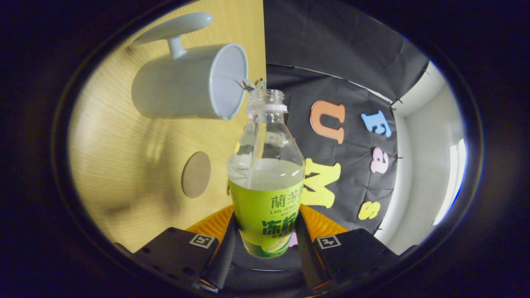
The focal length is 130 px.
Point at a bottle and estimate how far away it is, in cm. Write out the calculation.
Pixel: (266, 160)
Edges: (228, 173), (304, 173)
Size in the image = 304 - 228 = 76 px
Physical size ≈ 5.4 cm
Depth = focal length * physical size / size in the image = 130 * 5.4 / 76 = 9.2 cm
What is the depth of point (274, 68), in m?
0.794
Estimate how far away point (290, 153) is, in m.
0.092
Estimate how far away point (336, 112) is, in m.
0.815
